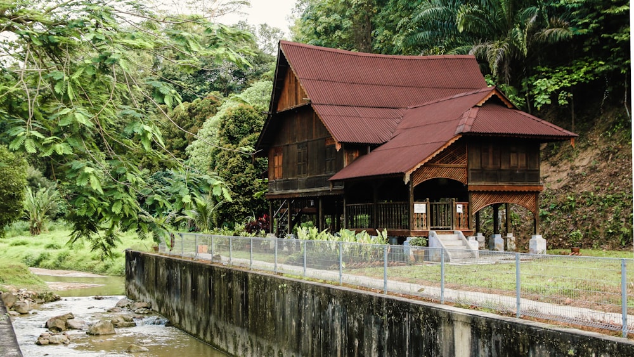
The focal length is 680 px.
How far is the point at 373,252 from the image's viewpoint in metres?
14.2

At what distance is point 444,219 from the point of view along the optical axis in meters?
23.1

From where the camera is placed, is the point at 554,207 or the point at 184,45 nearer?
the point at 184,45

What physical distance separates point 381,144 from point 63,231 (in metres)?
36.6

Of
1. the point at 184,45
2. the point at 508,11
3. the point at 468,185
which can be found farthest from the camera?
the point at 508,11

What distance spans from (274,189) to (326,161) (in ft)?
17.6

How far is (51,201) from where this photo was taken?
56.4 metres

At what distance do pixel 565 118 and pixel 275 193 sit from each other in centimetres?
1461

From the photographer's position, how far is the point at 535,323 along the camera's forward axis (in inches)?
367

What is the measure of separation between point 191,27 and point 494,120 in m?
12.7

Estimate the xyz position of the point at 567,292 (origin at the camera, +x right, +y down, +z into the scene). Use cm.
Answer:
(348, 159, 952)

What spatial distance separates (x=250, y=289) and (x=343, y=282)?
13.9 ft

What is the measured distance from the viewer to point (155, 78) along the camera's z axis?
12.5 meters

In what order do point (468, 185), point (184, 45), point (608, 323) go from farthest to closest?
point (468, 185)
point (184, 45)
point (608, 323)

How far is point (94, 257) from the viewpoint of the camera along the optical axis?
148 ft

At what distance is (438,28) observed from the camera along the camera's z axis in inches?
1459

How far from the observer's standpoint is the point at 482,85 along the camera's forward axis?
30859 mm

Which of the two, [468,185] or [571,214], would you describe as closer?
[468,185]

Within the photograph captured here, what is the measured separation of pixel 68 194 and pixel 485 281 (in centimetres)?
753

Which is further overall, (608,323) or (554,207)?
(554,207)

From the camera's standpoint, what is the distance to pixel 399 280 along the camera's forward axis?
13102 millimetres

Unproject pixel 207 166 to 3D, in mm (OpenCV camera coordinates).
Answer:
(-6823, -751, 42719)

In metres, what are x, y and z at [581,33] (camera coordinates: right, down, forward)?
(11.54, -6.32, 29.94)
